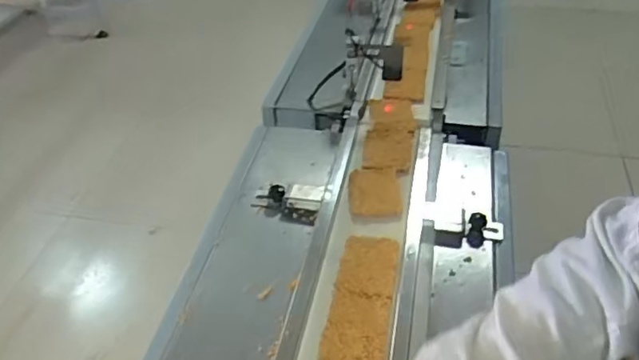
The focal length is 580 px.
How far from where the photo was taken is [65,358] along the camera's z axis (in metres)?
1.438

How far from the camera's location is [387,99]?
93.8cm

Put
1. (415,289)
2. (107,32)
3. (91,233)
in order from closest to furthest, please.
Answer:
(415,289), (91,233), (107,32)

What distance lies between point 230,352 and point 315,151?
0.351 m

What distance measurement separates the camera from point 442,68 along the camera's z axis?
98.8cm

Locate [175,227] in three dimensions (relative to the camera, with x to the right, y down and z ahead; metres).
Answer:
(-0.455, 0.150, 1.830)

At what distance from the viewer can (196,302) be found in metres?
0.677

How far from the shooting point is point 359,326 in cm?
63.2

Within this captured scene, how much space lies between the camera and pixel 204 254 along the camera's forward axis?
2.408ft

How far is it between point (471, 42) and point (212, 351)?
2.522 feet

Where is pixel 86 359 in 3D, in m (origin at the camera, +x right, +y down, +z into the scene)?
(-0.576, 0.444, 1.435)

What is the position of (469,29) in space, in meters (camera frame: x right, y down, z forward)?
(0.292, -0.294, 1.132)

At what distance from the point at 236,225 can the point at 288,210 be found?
0.073 metres

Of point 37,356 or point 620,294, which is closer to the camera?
point 620,294

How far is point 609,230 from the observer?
38.2 cm

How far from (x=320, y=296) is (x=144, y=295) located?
3.663ft

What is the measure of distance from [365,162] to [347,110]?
0.154 m

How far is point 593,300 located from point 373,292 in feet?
1.068

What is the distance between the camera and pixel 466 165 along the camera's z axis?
0.831 metres

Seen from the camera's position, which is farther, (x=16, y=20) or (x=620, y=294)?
(x=16, y=20)

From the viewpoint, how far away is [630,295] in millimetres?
357

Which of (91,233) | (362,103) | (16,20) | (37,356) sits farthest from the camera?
(16,20)

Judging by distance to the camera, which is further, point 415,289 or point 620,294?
point 415,289
